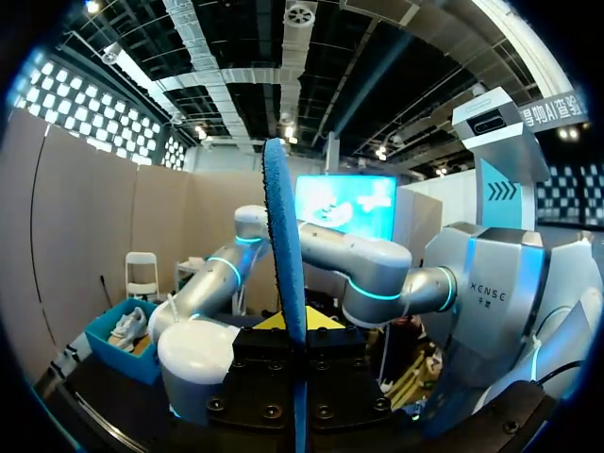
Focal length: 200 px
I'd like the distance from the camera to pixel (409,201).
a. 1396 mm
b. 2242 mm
b. 2242 mm
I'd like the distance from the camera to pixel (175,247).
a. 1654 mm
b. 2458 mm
b. 2458 mm
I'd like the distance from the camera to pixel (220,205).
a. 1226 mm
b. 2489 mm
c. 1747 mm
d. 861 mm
b. 2489 mm
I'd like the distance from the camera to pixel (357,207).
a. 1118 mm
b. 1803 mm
b. 1803 mm
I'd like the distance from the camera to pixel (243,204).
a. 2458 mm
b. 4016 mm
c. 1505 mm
a. 2458 mm
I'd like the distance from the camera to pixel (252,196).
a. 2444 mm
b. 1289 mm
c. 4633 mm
a. 2444 mm
